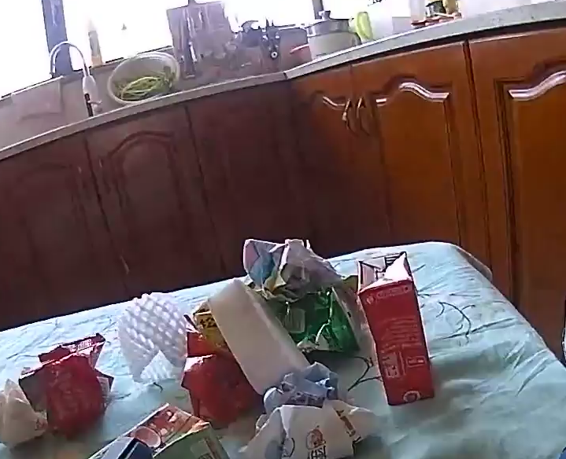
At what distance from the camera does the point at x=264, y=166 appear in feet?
around 5.5 feet

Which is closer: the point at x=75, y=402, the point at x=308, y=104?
the point at x=75, y=402

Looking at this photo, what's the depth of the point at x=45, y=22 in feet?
around 6.3 feet

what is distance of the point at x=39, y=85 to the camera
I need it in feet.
around 6.0 feet

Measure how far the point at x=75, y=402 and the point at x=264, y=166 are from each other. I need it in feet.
around 4.6 feet

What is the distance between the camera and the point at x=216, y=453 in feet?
around 0.8 feet

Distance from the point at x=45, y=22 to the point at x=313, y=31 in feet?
around 4.1 feet

